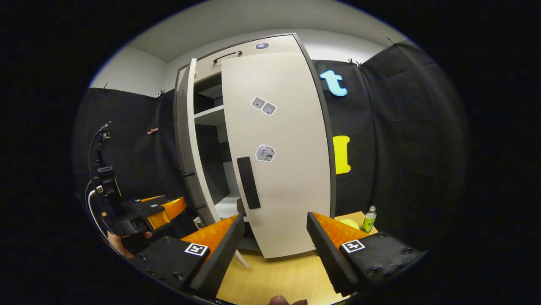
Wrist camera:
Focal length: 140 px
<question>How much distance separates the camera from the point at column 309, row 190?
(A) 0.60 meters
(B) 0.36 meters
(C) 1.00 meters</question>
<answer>(B) 0.36 meters</answer>
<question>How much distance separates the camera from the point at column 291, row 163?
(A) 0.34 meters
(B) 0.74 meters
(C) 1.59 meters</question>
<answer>(A) 0.34 meters</answer>
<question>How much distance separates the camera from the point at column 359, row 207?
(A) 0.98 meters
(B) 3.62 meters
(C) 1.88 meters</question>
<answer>(A) 0.98 meters</answer>
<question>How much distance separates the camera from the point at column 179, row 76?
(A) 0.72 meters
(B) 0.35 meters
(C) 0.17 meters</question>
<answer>(B) 0.35 meters</answer>
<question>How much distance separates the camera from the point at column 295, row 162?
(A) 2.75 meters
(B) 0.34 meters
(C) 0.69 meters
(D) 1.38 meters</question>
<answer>(B) 0.34 meters</answer>
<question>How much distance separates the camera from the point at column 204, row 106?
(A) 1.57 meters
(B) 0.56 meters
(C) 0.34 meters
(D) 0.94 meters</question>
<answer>(B) 0.56 meters</answer>
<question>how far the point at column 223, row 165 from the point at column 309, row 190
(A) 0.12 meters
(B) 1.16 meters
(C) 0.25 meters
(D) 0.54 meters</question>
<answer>(D) 0.54 meters</answer>
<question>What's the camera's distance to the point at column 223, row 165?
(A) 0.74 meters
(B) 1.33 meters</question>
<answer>(A) 0.74 meters</answer>
